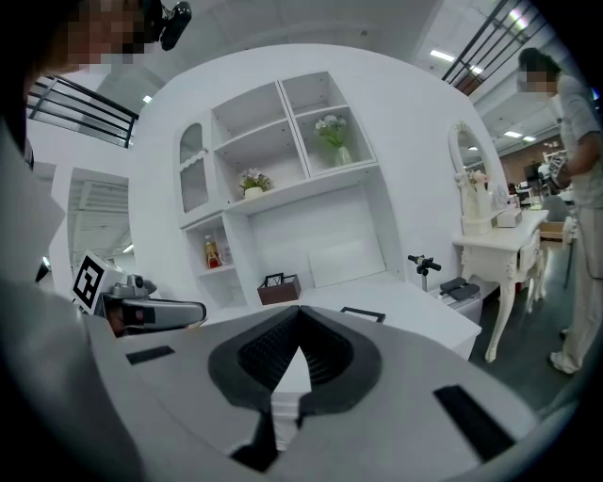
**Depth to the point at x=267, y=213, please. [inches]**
32.2 in

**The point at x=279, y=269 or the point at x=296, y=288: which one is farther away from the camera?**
The point at x=279, y=269

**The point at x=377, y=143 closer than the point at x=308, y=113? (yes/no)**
No

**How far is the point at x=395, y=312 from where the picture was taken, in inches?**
14.7 in

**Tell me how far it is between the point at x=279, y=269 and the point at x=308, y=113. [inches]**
32.4 in

